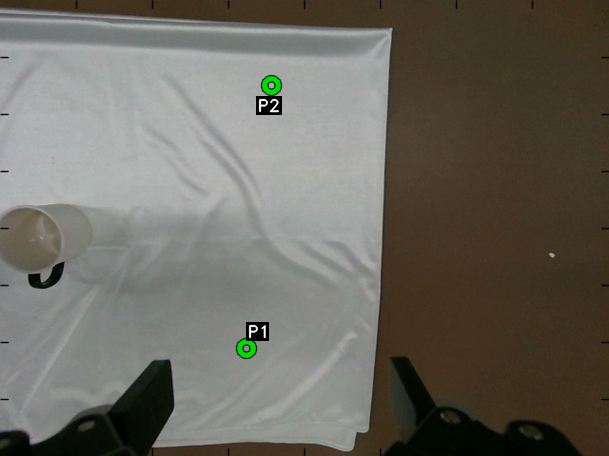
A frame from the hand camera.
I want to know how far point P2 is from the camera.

56.6 cm

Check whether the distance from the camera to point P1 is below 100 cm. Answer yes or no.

Yes

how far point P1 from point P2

43.2 cm

